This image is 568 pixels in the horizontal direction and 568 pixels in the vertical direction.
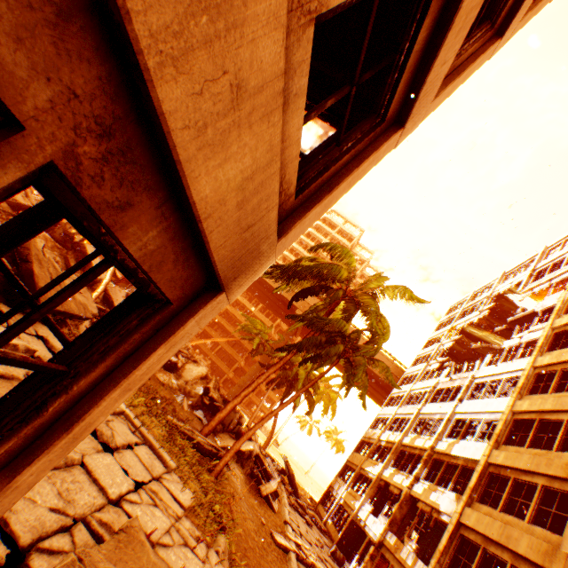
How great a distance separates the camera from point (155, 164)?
129 centimetres

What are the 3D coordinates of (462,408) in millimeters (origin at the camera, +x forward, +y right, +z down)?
(18672, 11757, 8198)

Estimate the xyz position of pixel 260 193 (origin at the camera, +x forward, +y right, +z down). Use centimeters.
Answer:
(189, -16, -60)

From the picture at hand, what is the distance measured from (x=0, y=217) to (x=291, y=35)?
467 inches

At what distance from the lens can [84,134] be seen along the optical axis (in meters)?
0.99

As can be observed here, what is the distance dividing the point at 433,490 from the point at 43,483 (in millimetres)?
18939

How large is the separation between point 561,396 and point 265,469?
50.2 feet

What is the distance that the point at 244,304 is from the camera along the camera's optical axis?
195 ft

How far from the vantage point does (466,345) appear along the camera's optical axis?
93.2 ft

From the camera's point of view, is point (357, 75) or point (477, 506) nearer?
point (357, 75)

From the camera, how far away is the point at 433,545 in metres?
20.2

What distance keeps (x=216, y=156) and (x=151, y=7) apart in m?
0.59

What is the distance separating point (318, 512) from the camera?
2756cm

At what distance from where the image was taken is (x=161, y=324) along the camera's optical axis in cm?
227

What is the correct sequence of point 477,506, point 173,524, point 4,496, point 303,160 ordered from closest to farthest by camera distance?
point 4,496, point 303,160, point 173,524, point 477,506

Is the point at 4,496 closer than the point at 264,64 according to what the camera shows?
No

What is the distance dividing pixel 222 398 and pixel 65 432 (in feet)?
62.5

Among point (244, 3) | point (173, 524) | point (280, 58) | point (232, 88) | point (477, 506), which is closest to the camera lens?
point (244, 3)

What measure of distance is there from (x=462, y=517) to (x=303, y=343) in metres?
10.7

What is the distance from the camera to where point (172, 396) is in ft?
51.8

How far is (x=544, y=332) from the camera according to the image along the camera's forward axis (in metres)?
16.9

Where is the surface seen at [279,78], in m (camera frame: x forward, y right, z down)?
(1.35, -0.02, -0.98)
